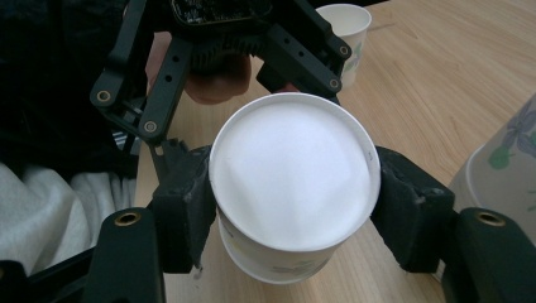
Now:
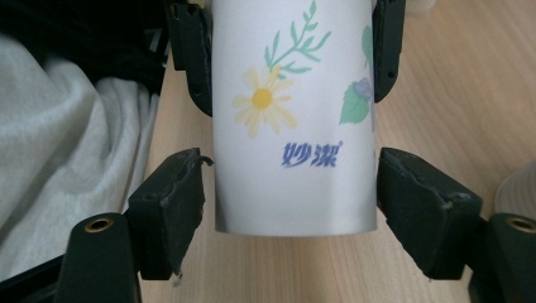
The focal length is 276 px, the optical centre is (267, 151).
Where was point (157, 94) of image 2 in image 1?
[128, 177]
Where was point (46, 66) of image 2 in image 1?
[24, 178]
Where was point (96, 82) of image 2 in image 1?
[70, 180]
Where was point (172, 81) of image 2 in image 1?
[143, 168]
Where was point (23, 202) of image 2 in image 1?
out of view
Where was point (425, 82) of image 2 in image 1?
hidden
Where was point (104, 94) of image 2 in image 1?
[79, 189]
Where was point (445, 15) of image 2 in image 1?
[364, 88]
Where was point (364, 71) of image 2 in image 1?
moved
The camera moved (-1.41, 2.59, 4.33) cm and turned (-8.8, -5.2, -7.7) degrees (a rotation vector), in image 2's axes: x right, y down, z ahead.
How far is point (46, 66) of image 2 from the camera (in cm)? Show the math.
In image 1: (24, 178)
Lens distortion: small
Without the rotation = (24, 178) rotated by (8.8, 5.2, 7.7) degrees = (66, 106)
Parallax in y = 106 - 66 = 40 px
Pixels from centre = 106 - 151 = -45 px
Depth = (focal length * move down - pixels from centre * move ahead) / parallax = (276 * 2.59 - (-45) * 4.33) / 40 = (714.84 - (-194.85)) / 40 = 909.69 / 40 = 22.7 cm
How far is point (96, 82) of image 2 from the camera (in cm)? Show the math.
In image 1: (70, 180)
Lens distortion: small
Without the rotation = (70, 180) rotated by (8.8, 5.2, 7.7) degrees = (106, 114)
Parallax in y = 114 - 82 = 32 px
Pixels from centre = 114 - 151 = -37 px
Depth = (focal length * move down - pixels from centre * move ahead) / parallax = (276 * 2.59 - (-37) * 4.33) / 32 = (714.84 - (-160.21)) / 32 = 875.05 / 32 = 27.3 cm
